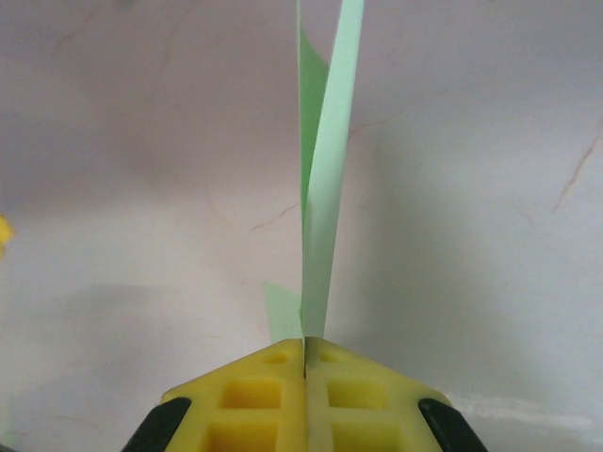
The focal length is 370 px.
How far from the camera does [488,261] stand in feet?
0.551

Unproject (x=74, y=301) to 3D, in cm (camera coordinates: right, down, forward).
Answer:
(-20.8, 7.0, 33.9)

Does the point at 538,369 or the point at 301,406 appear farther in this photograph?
the point at 538,369

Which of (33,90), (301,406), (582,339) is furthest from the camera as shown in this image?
(33,90)

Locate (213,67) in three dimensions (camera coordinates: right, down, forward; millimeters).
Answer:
(-59, -108, 251)

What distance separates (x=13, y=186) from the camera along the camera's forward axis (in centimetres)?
39.8

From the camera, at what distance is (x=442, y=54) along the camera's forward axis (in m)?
0.177

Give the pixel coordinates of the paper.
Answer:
(325, 188)

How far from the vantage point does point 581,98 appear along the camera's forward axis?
0.150 metres

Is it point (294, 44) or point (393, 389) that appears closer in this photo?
point (393, 389)

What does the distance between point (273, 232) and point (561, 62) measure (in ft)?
0.532

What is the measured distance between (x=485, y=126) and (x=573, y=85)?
0.035 meters

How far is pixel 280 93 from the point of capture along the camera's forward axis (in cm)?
22.4

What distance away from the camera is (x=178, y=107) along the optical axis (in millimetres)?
268

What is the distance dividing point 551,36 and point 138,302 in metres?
0.306

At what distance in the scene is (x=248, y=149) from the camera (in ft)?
0.774

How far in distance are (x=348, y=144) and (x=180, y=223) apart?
0.451ft

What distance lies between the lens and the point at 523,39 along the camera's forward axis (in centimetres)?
16.0
